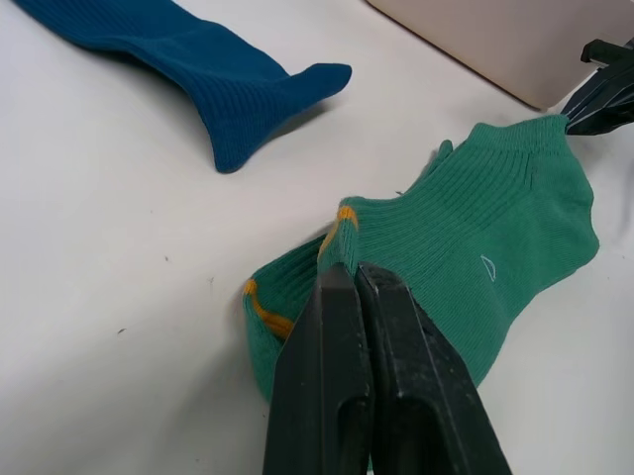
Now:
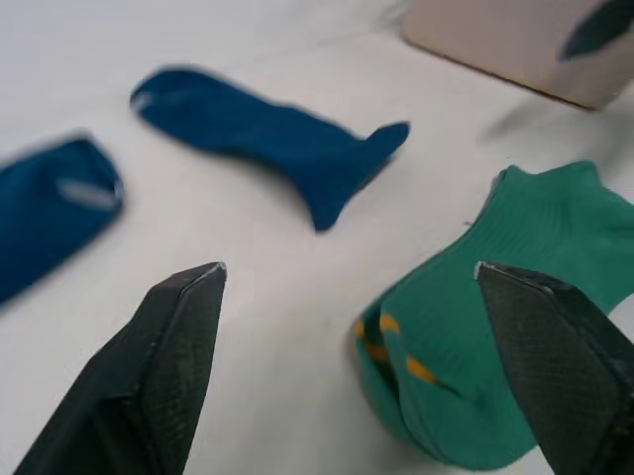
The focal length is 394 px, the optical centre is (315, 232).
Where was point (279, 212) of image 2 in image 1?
[173, 139]
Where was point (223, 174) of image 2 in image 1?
[106, 81]
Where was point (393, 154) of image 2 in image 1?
[328, 101]
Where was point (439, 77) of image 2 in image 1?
[391, 41]
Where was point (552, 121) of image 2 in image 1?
[497, 109]
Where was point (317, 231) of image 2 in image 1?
[219, 170]
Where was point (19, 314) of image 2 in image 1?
out of view
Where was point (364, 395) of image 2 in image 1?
[239, 380]
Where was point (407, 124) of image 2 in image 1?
[349, 67]
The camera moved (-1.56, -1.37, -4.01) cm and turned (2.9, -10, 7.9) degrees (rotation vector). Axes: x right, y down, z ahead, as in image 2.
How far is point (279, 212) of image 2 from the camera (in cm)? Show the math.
Same point in image 1: (173, 139)
Lens distortion: small
Corrected for the turn = (173, 139) rotated by (-2.9, 10, -7.9) degrees = (238, 178)
Shift in x = 238 - 279 = -41 px
Pixels from centre = 238 - 315 = -77 px
Depth = (focal length * move right - pixels from centre * move ahead) / shift = (394 * (-1.56) - (-77) * (-4.01)) / (-41) = (-614.64 - 308.77) / (-41) = -923.41 / (-41) = 22.5 cm
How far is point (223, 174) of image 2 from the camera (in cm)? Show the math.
Same point in image 1: (106, 81)
Lens distortion: small
Corrected for the turn = (106, 81) rotated by (-2.9, 10, -7.9) degrees = (174, 136)
Shift in x = 174 - 223 = -49 px
Pixels from centre = 174 - 315 = -141 px
Depth = (focal length * move right - pixels from centre * move ahead) / shift = (394 * (-1.56) - (-141) * (-4.01)) / (-49) = (-614.64 - 565.41) / (-49) = -1180.05 / (-49) = 24.1 cm
